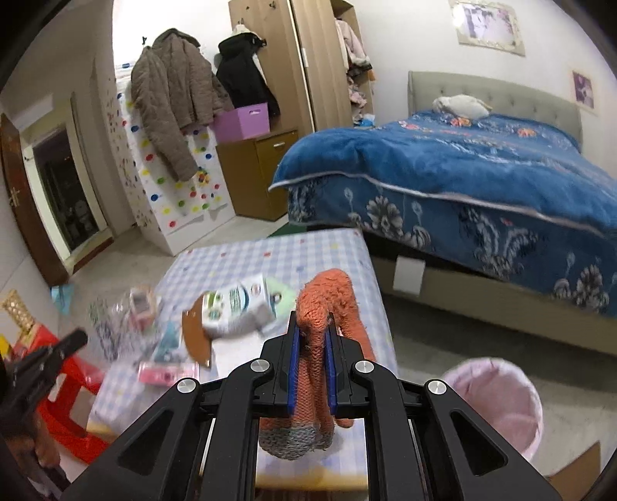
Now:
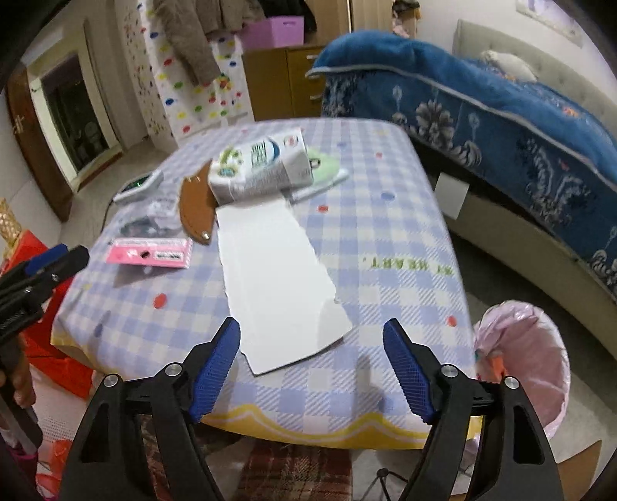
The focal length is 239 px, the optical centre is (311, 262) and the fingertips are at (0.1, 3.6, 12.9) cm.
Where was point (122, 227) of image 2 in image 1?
[143, 352]
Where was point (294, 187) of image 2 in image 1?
[263, 325]
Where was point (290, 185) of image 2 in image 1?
[260, 324]
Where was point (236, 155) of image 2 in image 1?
[219, 298]
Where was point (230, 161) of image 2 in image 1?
[215, 304]
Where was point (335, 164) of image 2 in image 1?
[293, 294]
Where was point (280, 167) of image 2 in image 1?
[250, 315]
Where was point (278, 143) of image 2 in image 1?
[247, 291]
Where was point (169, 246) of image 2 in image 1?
[183, 370]
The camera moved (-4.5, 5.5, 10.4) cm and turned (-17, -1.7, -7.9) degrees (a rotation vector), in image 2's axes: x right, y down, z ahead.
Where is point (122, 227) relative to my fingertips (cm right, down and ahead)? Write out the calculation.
Same point in image 1: (143, 352)
Lens distortion: too large to triangulate
Depth ≈ 20.8 cm
Right of the camera ≈ -21.8 cm
Down from the camera ≈ -4.0 cm
From the fingertips = (right, down, depth) − fingertips = (-21.8, -4.0, 20.8) − (0.1, 3.6, 12.9) = (-21.9, -7.6, 7.9) cm
Would the fingertips close on that exact spot? no
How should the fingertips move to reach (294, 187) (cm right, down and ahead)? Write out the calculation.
Same point in image 1: (263, 325)
Lens distortion: too large to triangulate
Depth ≈ 24.0 cm
Right of the camera ≈ -1.8 cm
Down from the camera ≈ -7.7 cm
From the fingertips = (right, down, depth) − fingertips = (-1.8, -7.7, 24.0) − (0.1, 3.6, 12.9) = (-1.9, -11.3, 11.1) cm
Would the fingertips close on that exact spot? no
